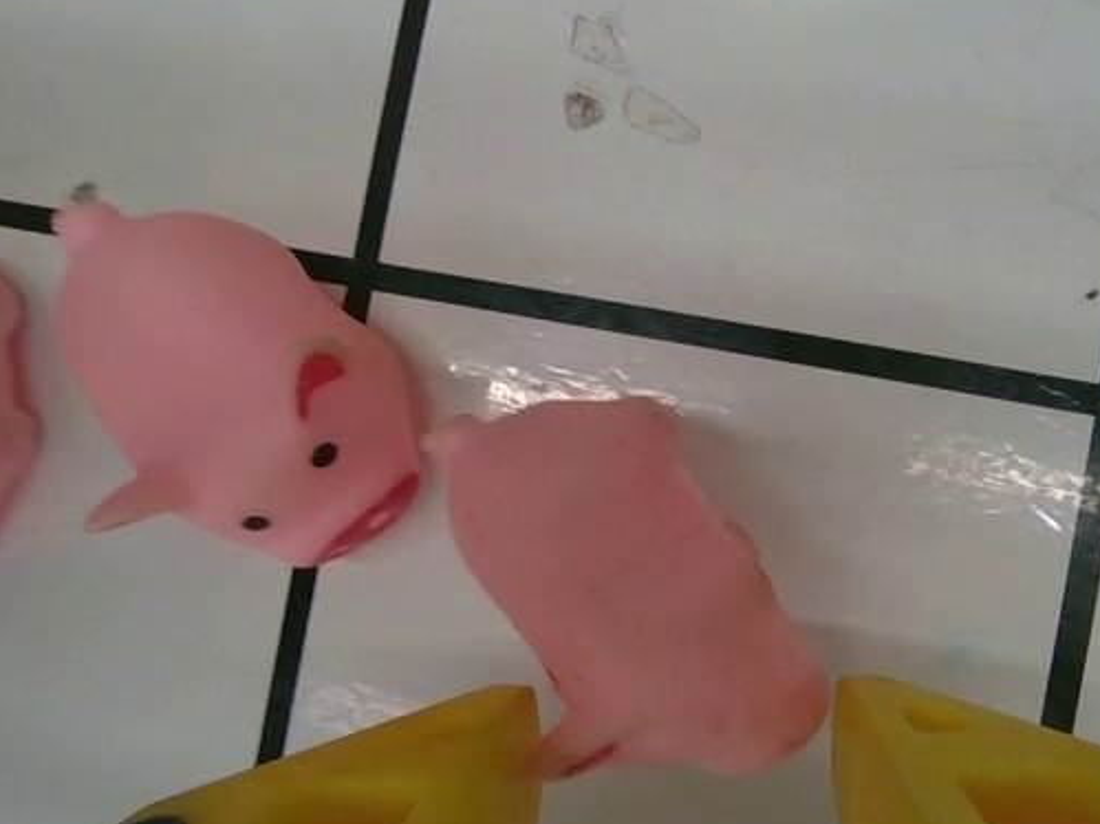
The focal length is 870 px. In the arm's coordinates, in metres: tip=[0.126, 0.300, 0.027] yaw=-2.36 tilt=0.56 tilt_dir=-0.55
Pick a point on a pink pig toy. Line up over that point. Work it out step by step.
Pink pig toy: at (256, 408)
Where the gripper would land: (684, 729)
Error right in the image ≈ -0.045 m
Error up in the image ≈ 0.036 m
Image right, in the arm's axes = (cos(yaw), sin(yaw)) = (cos(-2.36), sin(-2.36)) = (-0.710, -0.704)
Image up, in the arm's axes = (-sin(yaw), cos(yaw)) = (0.704, -0.710)
Move = error right × image right + error up × image up = -0.045 × (-0.710, -0.704) + 0.036 × (0.704, -0.710) = (0.057, 0.006) m
Goal = tip + move = (0.126, 0.300) + (0.057, 0.006) = (0.183, 0.306) m
Length of the move = √(0.057² + 0.006²) = 0.057 m
Lined up before moving (within 0.02 m)? 0.057 ≥ 0.02, so no
